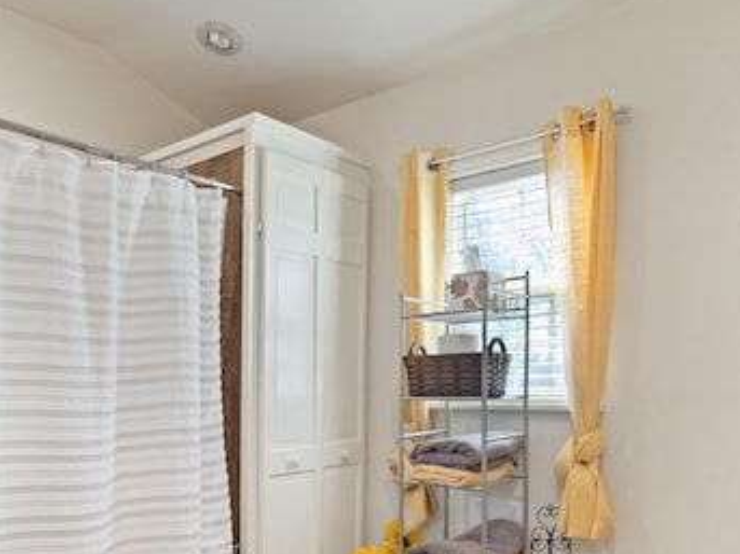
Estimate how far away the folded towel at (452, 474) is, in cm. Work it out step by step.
Opposite edges: (403, 474), (513, 475)
Actual size ≈ 37.1 cm
Apparent size = sqrt((513 - 403)^2 + (475 - 474)^2) = 110 px
Focal length ≈ 670 px
Depth = focal length * actual size / apparent size = 670 * 37.1 / 110 = 226.0 cm
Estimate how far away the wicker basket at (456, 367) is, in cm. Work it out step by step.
Opposite edges: (405, 378), (509, 366)
Actual size ≈ 35.2 cm
Apparent size = sqrt((509 - 405)^2 + (378 - 366)^2) = 105 px
Depth = focal length * actual size / apparent size = 670 * 35.2 / 105 = 224.6 cm
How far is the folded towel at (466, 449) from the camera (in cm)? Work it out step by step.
Opposite edges: (409, 454), (520, 450)
Actual size ≈ 37.3 cm
Apparent size = sqrt((520 - 409)^2 + (454 - 450)^2) = 111 px
Depth = focal length * actual size / apparent size = 670 * 37.3 / 111 = 225.1 cm
